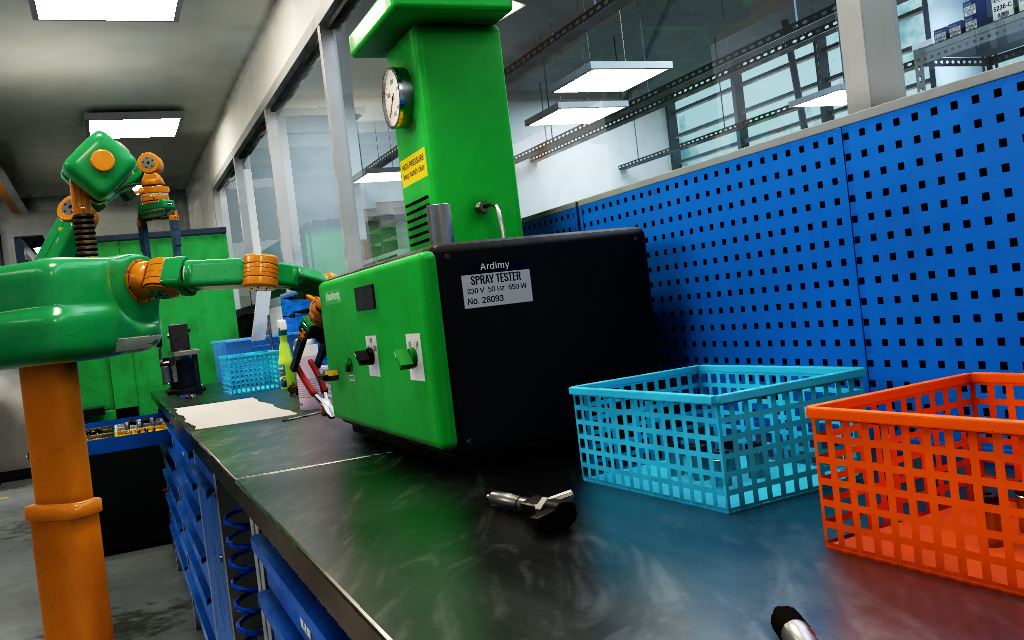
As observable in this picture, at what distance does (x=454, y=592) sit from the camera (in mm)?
770

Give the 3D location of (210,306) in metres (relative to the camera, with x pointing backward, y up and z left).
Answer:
(-5.296, 0.077, 1.727)

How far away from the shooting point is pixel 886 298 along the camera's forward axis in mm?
1099

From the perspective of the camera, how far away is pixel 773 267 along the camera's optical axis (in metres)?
1.31

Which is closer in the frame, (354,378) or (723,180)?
(723,180)

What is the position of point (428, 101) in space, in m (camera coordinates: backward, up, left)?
(-1.746, 0.413, 0.158)

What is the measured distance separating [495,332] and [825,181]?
494 mm

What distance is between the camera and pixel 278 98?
4.62 m

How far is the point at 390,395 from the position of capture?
151.5cm

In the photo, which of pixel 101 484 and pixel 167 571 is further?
pixel 101 484

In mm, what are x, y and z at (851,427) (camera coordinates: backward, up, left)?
(-786, -91, -289)

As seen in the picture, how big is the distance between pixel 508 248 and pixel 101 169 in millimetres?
1069

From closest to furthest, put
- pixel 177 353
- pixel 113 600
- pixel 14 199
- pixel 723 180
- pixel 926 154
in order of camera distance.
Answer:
1. pixel 926 154
2. pixel 723 180
3. pixel 177 353
4. pixel 113 600
5. pixel 14 199

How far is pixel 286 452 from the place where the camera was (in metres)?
1.76

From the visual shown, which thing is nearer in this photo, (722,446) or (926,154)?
(722,446)

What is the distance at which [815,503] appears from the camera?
92.1 centimetres

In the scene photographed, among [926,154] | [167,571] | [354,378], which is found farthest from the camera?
[167,571]

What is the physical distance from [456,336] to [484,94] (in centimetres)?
66.1

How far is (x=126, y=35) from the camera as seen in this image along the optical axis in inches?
179.64

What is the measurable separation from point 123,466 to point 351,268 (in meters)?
2.35

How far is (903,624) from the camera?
593 mm

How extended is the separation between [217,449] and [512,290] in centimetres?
89.7

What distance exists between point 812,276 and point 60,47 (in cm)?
451.9
